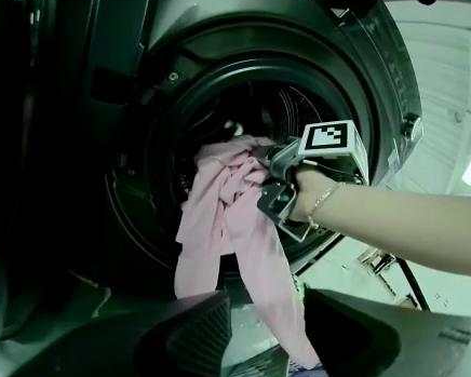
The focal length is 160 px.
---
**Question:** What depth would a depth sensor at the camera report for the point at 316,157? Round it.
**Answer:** 18 cm

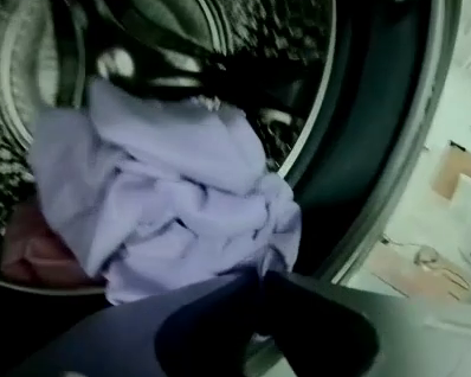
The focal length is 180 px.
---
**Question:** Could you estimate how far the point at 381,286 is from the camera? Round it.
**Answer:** 37 cm

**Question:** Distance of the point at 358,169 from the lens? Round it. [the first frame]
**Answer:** 16 cm

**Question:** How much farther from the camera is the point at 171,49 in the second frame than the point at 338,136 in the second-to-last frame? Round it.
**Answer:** 15 cm

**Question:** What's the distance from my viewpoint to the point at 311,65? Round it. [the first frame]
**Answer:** 18 cm

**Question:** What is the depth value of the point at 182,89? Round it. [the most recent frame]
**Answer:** 38 cm

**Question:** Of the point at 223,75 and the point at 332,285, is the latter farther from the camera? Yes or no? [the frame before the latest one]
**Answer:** yes

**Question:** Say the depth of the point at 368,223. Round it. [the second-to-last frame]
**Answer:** 12 cm

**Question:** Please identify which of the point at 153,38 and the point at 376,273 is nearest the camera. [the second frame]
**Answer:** the point at 153,38

